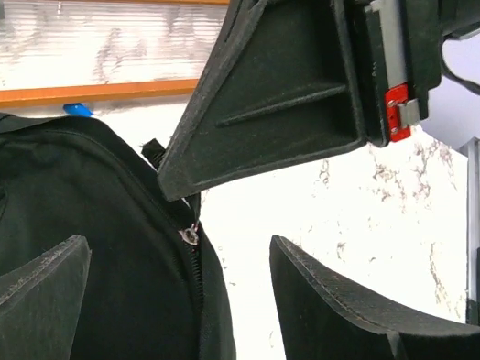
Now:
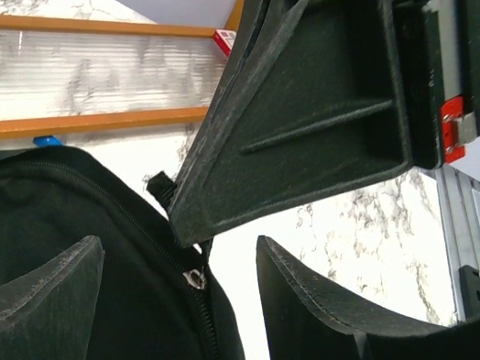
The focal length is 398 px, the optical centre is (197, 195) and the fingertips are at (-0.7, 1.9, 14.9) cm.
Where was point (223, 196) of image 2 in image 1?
[202, 161]
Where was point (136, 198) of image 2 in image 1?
[144, 165]
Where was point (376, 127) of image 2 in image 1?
[340, 107]
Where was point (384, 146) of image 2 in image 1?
[347, 123]
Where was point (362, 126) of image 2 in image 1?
[327, 106]
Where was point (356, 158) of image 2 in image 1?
[322, 133]
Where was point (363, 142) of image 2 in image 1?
[330, 119]
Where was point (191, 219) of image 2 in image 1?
[174, 179]
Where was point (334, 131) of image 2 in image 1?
[302, 109]
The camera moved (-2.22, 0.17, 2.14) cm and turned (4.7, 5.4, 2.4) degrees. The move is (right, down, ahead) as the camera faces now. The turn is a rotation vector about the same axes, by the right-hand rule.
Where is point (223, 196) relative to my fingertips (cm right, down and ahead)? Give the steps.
Same point in image 1: (202, 161)
Lens distortion: small
With the camera's turn undone = (202, 161) rotated by (-4.7, -5.4, -2.4) degrees = (164, 194)
Parallax in x = 164 − 223 = -59 px
Pixels from centre = 164 − 197 = -33 px
Depth = (focal length × move right − pixels from centre × move ahead) ÷ parallax = (398 × (-2.22) − (-33) × 2.14) ÷ (-59) = (-883.56 − (-70.62)) ÷ (-59) = -812.94 ÷ (-59) = 13.8 cm
Right of the camera = (x − centre x) × depth ÷ focal length = (223 − 197) × 13.8 ÷ 398 = 0.9 cm
Down from the camera = (y − centre y) × depth ÷ focal length = (196 − 195) × 13.8 ÷ 398 = 0.0 cm
From the fingertips = (right, down, depth) − fingertips = (0.9, 0.0, 13.8) − (-0.7, 1.9, 14.9) = (1.6, -1.9, -1.1) cm
Would closing now pinch that exact spot? no
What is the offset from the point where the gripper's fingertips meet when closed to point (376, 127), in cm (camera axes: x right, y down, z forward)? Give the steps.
Same point in image 1: (340, 107)
Lens distortion: small
With the camera's turn undone = (340, 107) rotated by (-4.7, -5.4, -2.4) degrees = (294, 138)
Parallax in x = 294 − 376 = -82 px
Pixels from centre = 294 − 197 = 97 px
Depth = (focal length × move right − pixels from centre × move ahead) ÷ parallax = (398 × (-2.22) − 97 × 2.14) ÷ (-82) = (-883.56 − 207.58) ÷ (-82) = -1091.14 ÷ (-82) = 13.3 cm
Right of the camera = (x − centre x) × depth ÷ focal length = (376 − 197) × 13.3 ÷ 398 = 6.0 cm
Down from the camera = (y − centre y) × depth ÷ focal length = (127 − 195) × 13.3 ÷ 398 = -2.3 cm
From the fingertips = (right, down, depth) − fingertips = (6.0, -2.3, 13.3) − (-0.7, 1.9, 14.9) = (6.7, -4.2, -1.6) cm
Would closing now pinch that exact spot? no
